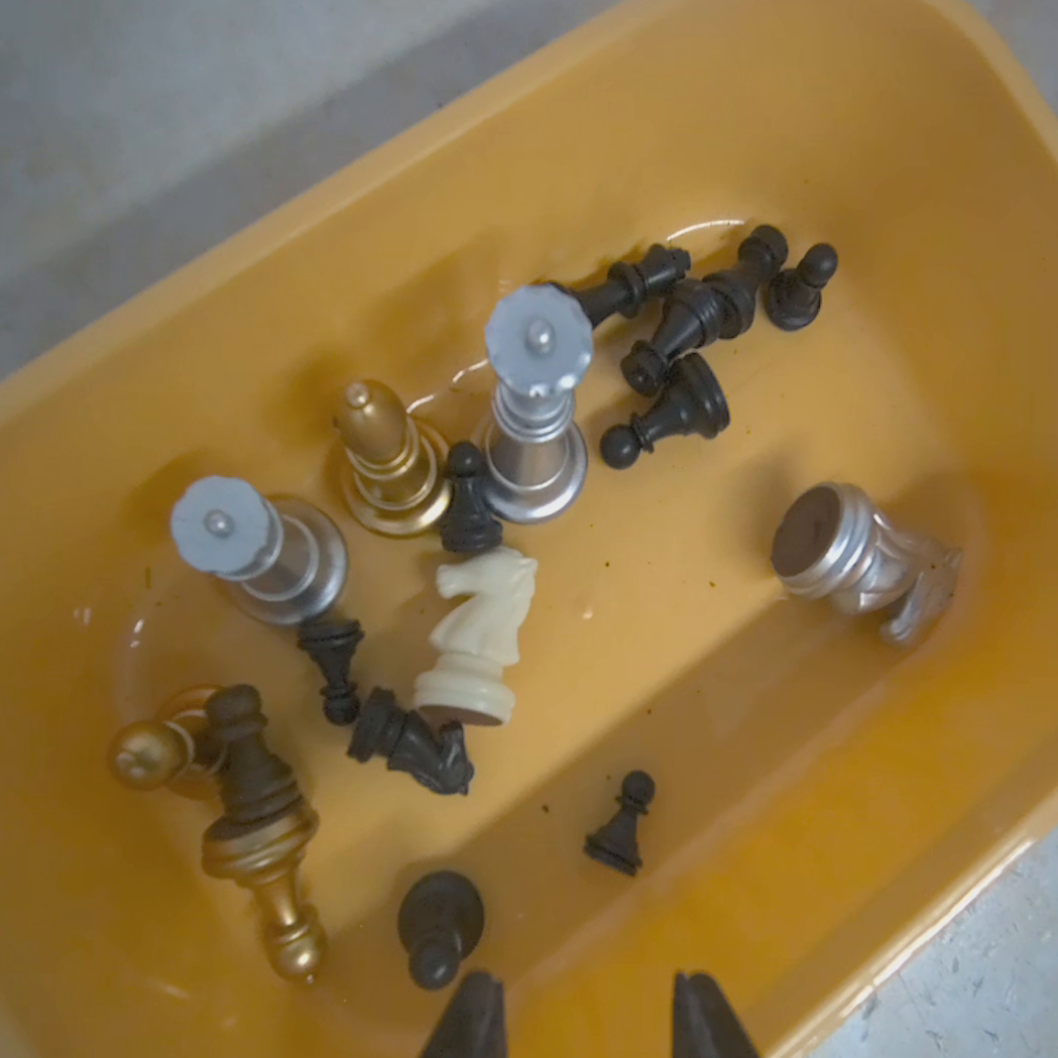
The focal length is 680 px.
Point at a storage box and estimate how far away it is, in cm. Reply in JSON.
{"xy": [1043, 288], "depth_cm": 14.7}
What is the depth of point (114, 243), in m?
0.172
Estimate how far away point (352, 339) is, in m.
0.140
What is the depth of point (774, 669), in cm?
18.3
